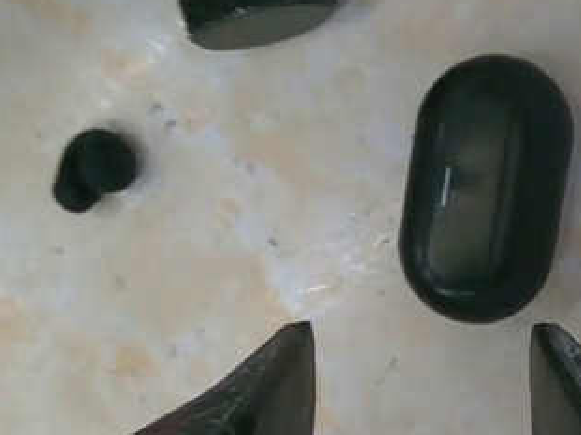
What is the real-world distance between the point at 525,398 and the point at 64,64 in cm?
16.9

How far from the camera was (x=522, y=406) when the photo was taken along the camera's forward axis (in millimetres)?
211

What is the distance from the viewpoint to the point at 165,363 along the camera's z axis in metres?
0.254

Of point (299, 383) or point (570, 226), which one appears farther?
point (570, 226)

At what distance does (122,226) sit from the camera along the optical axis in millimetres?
257

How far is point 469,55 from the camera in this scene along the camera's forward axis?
0.211m

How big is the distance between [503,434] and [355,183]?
0.263 ft

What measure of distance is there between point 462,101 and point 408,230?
0.035m

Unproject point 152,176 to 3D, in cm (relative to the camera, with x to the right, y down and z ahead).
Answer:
(-3.9, -1.2, 25.1)

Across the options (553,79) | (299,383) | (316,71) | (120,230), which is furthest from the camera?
(120,230)

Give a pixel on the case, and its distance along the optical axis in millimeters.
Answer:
(484, 185), 190 millimeters

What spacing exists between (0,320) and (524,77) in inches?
7.17

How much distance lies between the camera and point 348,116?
8.90 inches

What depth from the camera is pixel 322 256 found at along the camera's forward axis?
231 mm

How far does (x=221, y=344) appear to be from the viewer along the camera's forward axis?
0.246 m

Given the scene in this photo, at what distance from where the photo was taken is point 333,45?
22.7cm

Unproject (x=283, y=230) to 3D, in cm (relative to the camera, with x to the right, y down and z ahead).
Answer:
(-0.1, 0.4, 23.6)

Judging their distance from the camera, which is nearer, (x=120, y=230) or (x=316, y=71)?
(x=316, y=71)
